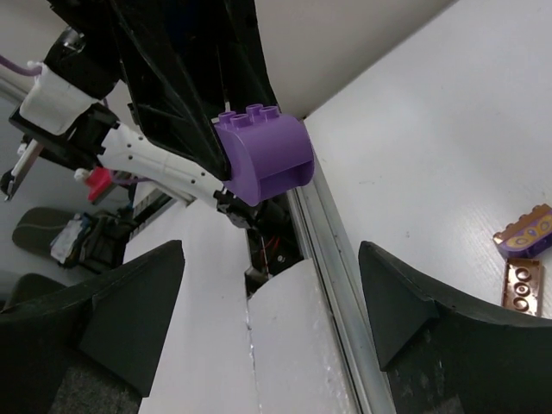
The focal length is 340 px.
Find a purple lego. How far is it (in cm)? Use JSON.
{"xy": [267, 146], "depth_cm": 15.2}
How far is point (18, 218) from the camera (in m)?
2.389
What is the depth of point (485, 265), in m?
0.388
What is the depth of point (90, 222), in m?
2.428
